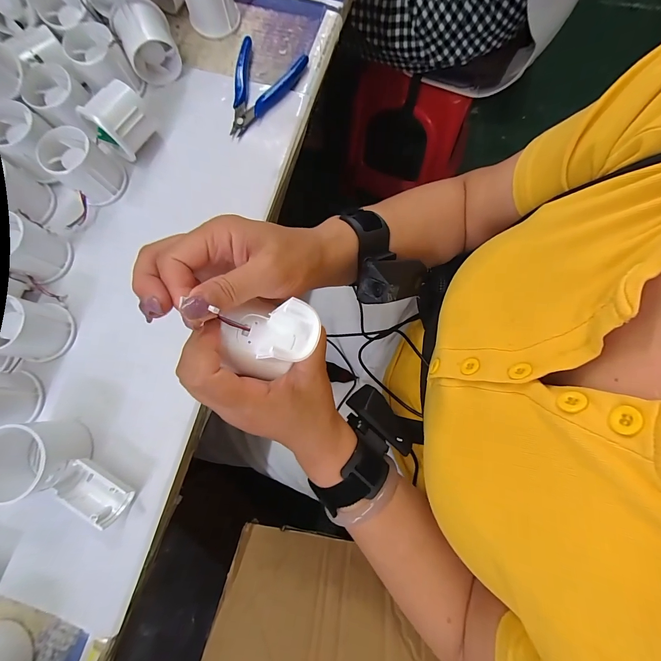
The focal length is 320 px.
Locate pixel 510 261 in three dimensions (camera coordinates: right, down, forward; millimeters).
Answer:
(121, -46, 214)

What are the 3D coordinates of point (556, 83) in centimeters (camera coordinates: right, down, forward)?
(90.3, -98.4, 126.5)

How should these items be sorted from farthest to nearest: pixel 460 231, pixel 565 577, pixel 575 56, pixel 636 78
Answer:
1. pixel 575 56
2. pixel 460 231
3. pixel 636 78
4. pixel 565 577

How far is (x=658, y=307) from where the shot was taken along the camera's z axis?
14.7 cm

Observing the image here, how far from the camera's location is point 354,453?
0.251 metres

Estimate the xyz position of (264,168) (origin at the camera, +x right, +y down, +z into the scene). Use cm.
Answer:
(-7.8, -19.3, 37.8)

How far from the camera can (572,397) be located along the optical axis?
162mm

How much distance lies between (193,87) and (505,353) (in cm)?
43.4

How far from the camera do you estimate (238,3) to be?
0.384 metres

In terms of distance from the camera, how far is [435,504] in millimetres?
223

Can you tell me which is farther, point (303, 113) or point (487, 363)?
point (303, 113)

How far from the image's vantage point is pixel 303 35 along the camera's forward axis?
378mm

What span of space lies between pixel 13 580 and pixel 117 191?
0.375 m

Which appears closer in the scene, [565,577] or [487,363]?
[565,577]

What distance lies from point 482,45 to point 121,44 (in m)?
0.615

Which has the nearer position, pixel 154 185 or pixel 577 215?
pixel 577 215

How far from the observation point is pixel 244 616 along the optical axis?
0.300 m

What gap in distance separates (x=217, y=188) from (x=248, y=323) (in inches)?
9.85

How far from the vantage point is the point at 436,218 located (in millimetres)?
302

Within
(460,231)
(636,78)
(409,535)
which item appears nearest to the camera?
(636,78)

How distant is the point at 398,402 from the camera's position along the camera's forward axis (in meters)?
0.353

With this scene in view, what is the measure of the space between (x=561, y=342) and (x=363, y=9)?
2.366ft

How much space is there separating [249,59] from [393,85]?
514 millimetres
